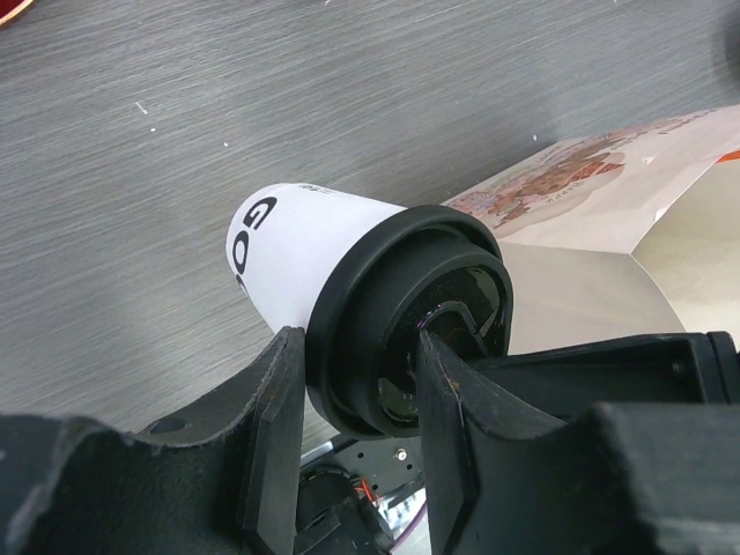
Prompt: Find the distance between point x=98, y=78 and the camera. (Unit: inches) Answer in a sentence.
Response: Its depth is about 13.4 inches.

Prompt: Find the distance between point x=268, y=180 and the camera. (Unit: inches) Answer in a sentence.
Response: Its depth is about 15.4 inches.

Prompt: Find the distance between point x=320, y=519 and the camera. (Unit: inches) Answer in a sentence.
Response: Its depth is about 13.2 inches.

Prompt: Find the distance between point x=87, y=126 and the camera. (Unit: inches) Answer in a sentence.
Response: Its depth is about 13.5 inches.

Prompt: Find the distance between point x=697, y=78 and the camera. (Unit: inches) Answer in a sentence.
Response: Its depth is about 20.7 inches.

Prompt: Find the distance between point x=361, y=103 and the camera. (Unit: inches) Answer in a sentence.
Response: Its depth is about 16.0 inches.

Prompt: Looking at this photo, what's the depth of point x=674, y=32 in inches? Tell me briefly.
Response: Around 19.9 inches.

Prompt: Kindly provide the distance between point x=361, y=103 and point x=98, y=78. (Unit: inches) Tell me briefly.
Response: ~8.2 inches

